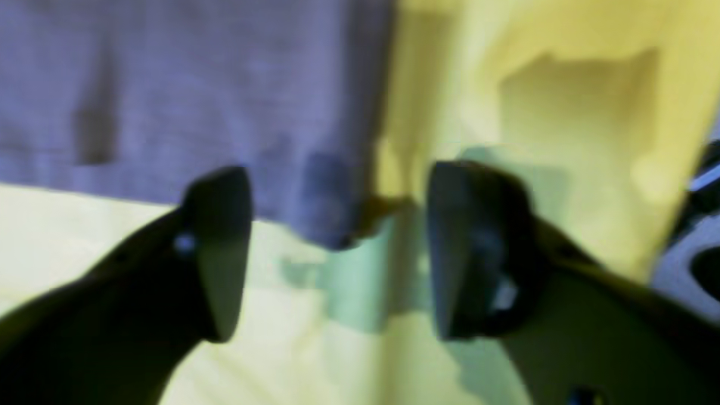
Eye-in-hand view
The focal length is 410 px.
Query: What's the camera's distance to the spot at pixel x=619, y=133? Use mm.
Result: approx. 145 mm
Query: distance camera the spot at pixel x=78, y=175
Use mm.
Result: approx. 202 mm
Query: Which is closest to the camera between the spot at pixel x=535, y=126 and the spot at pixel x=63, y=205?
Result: the spot at pixel x=535, y=126
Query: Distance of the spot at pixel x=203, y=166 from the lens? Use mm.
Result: approx. 184 mm
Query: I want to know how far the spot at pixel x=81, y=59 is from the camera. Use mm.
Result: approx. 183 mm
